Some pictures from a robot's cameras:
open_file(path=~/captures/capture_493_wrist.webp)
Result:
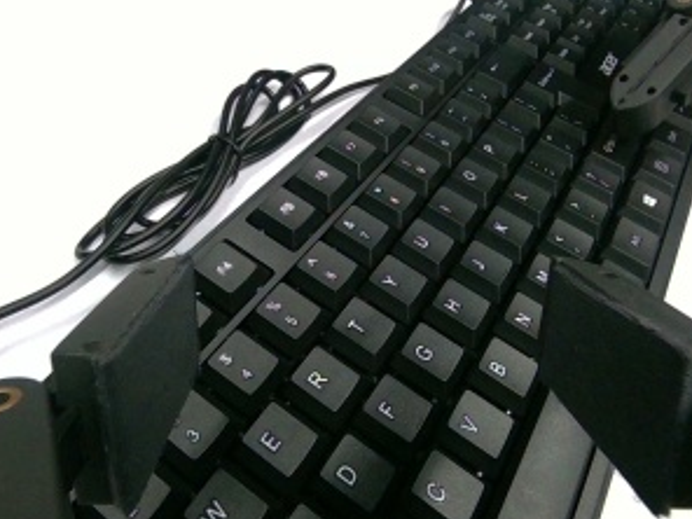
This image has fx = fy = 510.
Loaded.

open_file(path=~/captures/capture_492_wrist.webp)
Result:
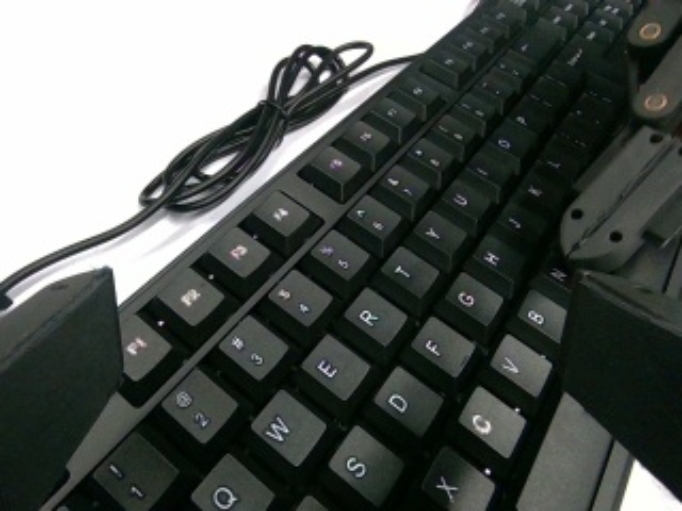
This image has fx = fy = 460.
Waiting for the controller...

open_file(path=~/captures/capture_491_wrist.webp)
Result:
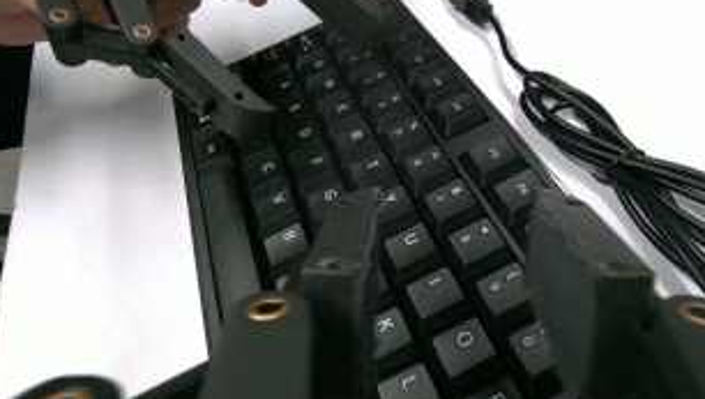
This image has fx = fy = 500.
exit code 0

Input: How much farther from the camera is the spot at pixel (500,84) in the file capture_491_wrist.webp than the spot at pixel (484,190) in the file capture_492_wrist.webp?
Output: 2.4 inches
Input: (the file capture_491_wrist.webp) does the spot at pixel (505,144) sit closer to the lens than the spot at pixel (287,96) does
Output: yep
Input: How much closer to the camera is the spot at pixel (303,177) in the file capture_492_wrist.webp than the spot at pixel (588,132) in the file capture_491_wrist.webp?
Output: 1.4 inches
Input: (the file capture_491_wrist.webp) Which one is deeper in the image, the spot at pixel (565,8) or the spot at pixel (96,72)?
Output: the spot at pixel (96,72)
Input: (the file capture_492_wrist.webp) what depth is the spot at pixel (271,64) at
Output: around 8.7 inches
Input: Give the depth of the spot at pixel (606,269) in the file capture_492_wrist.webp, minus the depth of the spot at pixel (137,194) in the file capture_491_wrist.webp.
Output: -4.5 inches
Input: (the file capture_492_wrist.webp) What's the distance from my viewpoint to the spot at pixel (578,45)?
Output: around 9.2 inches
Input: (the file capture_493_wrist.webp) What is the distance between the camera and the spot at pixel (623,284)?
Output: around 3.4 inches
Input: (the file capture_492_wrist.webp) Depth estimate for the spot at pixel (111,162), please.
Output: around 6.7 inches
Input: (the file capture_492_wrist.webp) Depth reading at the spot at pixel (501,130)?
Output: around 7.3 inches
